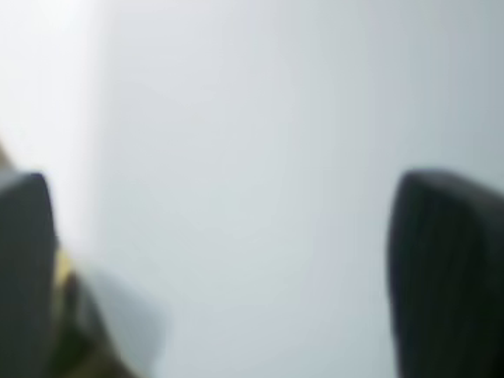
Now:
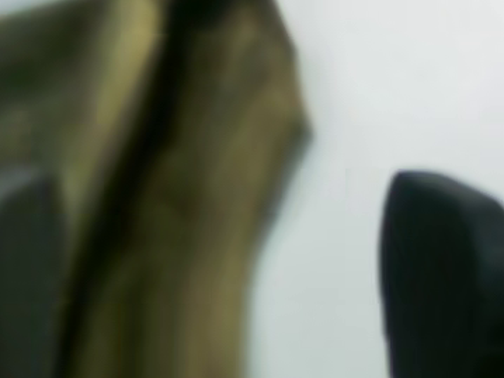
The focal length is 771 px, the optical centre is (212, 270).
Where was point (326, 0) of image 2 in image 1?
out of view
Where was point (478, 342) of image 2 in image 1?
on the gripper
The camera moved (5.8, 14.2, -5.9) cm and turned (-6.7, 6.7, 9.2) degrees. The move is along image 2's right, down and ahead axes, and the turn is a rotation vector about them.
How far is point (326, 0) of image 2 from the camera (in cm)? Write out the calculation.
Same point in image 1: out of view, so can't triangulate
Estimated depth ≈ 19.5 cm
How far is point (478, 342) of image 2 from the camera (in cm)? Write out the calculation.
Same point in image 1: it moves with the camera, so can't triangulate
Estimated depth ≈ 8.0 cm
